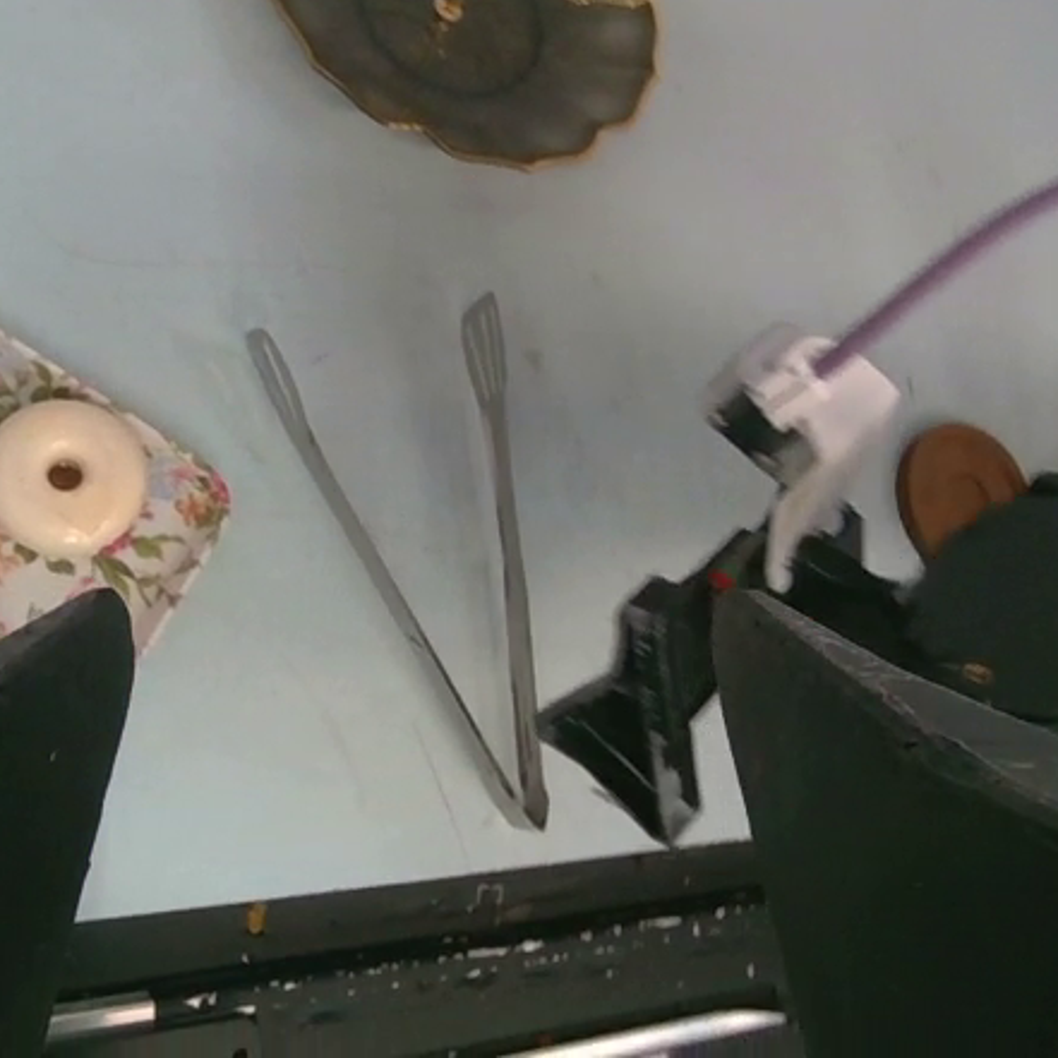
Query: gripper aperture needed for the white doughnut located at x=63, y=469?
Result: ~0.068 m
